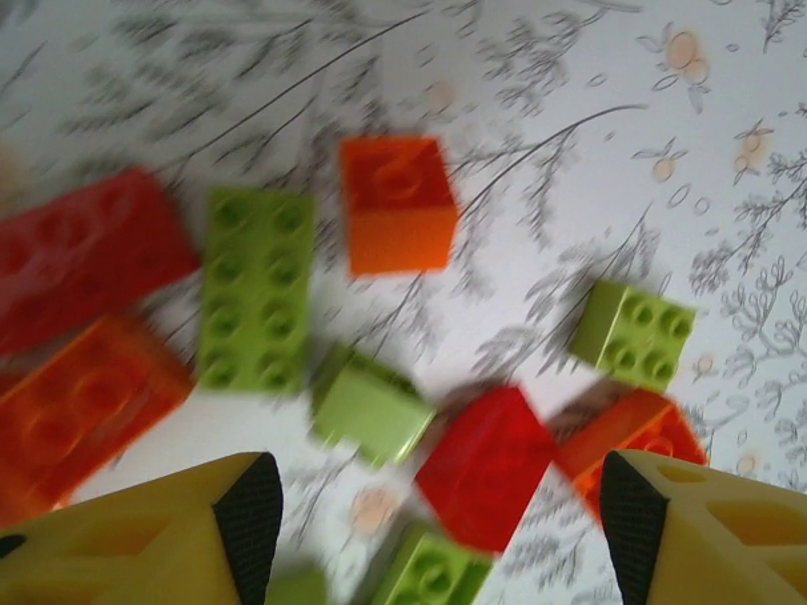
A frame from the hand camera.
Of the orange lego at 401,204 and the red lego at 81,255, which would the gripper's fingertips have to travel a shorter distance to reach? -> The orange lego
Which vertical direction in the image should the gripper move in to avoid contact with the green brick at 259,252? -> Down
Quick one: left or right to back the gripper off from the green brick at 259,252? -> Right
